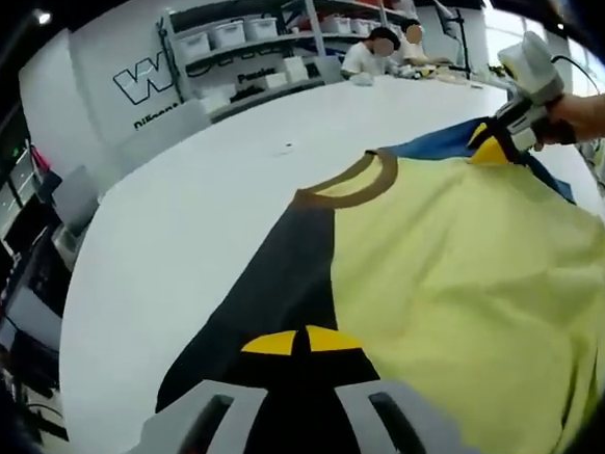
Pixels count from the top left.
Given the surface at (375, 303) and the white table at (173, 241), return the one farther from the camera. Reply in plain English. The white table at (173, 241) is the more distant one.
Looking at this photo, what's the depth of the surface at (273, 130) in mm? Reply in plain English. It's about 460 mm away.
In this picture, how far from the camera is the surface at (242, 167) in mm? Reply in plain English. 332 mm from the camera.
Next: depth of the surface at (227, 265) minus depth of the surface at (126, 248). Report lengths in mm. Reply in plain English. Depth difference is -62 mm.
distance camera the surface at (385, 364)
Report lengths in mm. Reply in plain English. It's roughly 95 mm from the lens.
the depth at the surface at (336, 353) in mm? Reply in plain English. Roughly 78 mm from the viewpoint.
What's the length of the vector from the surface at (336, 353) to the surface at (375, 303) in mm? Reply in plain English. Roughly 57 mm in a straight line.
